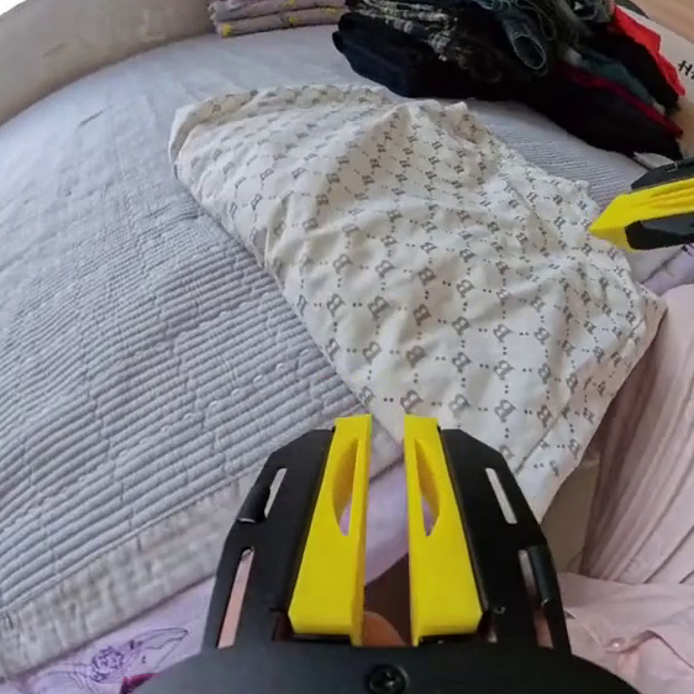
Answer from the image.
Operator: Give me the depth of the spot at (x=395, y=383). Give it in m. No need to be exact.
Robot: 0.22 m.
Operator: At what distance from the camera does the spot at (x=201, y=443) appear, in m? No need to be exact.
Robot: 0.22 m.
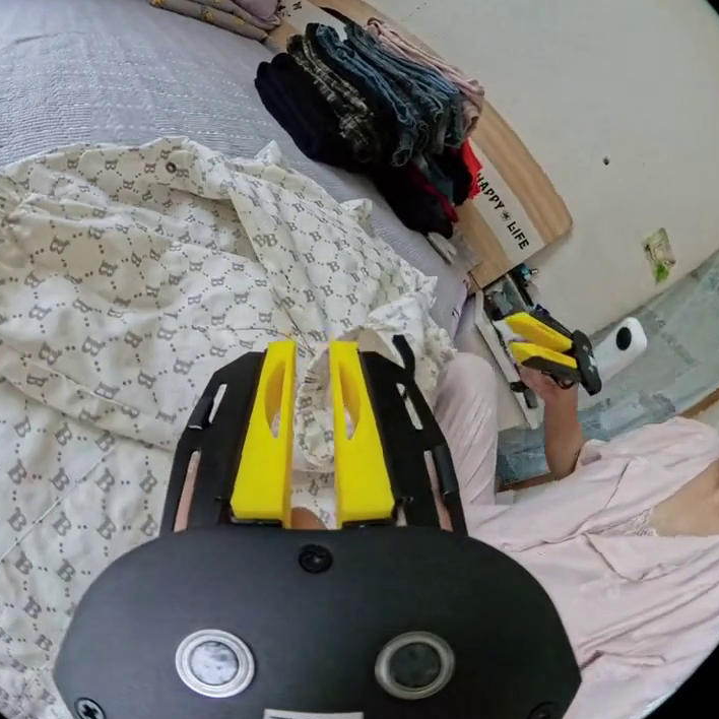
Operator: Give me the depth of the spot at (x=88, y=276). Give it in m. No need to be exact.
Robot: 0.14 m.
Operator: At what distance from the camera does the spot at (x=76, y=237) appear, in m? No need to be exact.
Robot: 0.12 m.
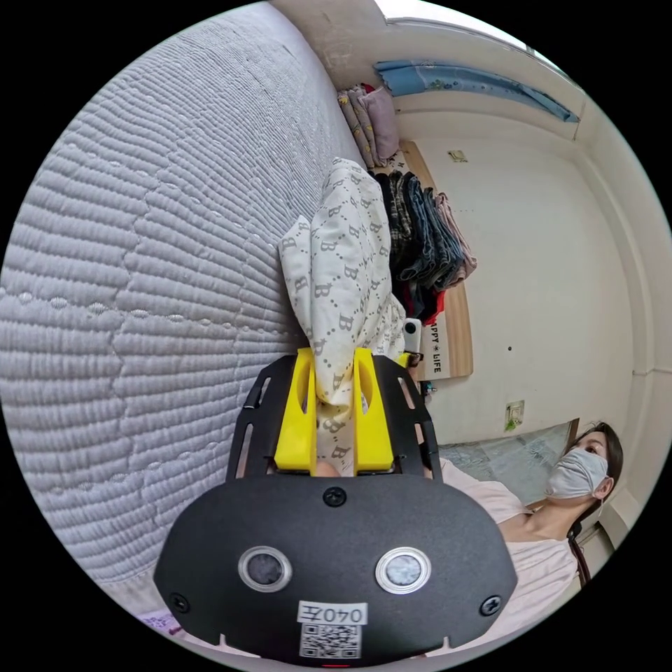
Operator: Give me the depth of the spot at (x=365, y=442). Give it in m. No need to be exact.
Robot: 0.07 m.
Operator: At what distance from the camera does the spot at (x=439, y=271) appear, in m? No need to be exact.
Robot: 0.70 m.
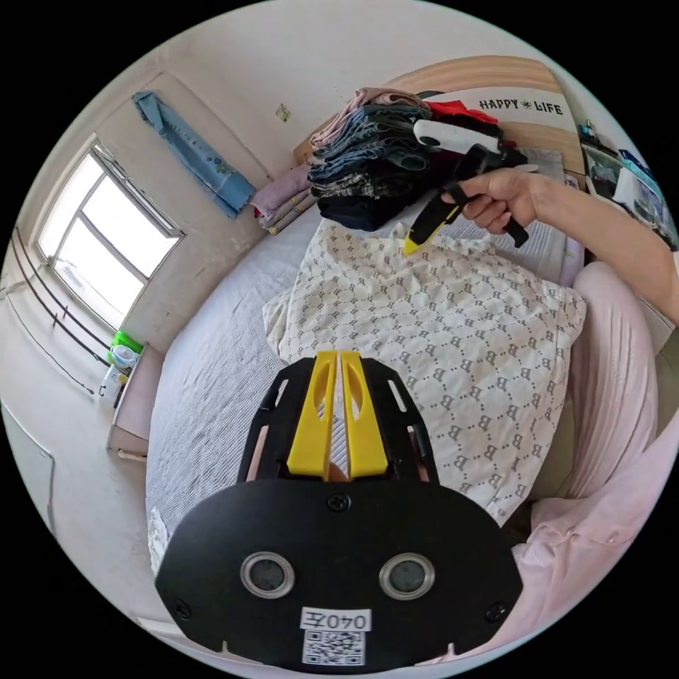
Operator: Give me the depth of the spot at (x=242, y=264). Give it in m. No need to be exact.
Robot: 1.46 m.
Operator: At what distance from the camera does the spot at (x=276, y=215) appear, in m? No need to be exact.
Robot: 1.31 m.
